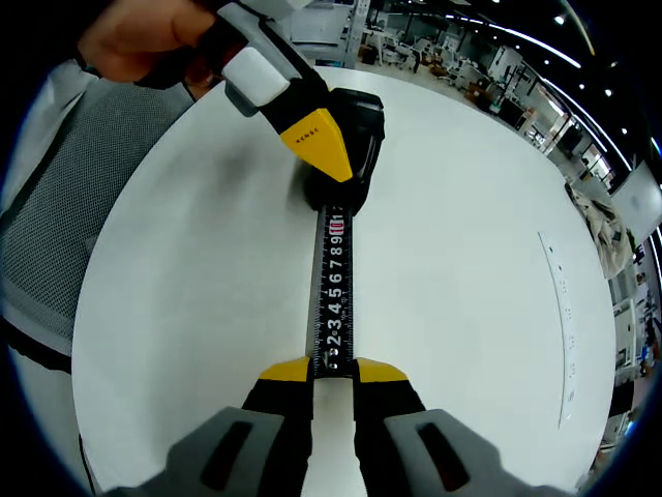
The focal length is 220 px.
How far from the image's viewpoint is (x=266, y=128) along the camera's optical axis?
0.740ft

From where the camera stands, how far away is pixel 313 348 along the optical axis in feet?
0.386

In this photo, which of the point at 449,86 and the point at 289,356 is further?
the point at 449,86

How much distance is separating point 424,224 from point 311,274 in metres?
0.112

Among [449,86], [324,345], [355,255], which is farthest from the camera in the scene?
[449,86]

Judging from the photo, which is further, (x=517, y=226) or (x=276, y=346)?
(x=517, y=226)

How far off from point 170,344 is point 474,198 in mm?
332

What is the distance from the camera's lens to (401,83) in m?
0.397

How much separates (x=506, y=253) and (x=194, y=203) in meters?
0.323

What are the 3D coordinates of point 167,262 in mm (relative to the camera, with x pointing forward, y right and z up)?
(138, -134, -5)

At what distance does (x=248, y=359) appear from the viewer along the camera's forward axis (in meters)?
0.120

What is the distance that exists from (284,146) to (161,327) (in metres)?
0.208

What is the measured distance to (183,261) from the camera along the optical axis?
0.463ft

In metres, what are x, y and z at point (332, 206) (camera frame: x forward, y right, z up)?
(0.164, -0.002, 0.037)

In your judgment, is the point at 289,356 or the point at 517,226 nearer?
the point at 289,356

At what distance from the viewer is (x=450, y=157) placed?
25.3cm

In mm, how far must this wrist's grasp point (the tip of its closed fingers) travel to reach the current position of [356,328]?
21

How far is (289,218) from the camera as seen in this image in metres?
0.170

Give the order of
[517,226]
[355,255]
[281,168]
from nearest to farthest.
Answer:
[355,255] < [281,168] < [517,226]

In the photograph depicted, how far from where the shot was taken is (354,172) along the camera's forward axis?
0.138 m

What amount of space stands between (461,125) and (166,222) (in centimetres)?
50.2

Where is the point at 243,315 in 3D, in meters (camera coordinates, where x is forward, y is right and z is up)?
(0.132, -0.060, -0.039)

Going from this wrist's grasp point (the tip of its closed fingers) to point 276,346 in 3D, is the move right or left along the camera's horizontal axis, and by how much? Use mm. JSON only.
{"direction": "left", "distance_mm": 41}

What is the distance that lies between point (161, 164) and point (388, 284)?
28.1cm

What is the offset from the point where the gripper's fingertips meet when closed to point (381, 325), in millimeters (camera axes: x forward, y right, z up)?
(16, 27, 14)

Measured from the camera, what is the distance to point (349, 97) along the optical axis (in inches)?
4.79

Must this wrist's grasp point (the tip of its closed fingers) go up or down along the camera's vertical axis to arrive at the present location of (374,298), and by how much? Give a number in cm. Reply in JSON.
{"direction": "up", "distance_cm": 3.2}
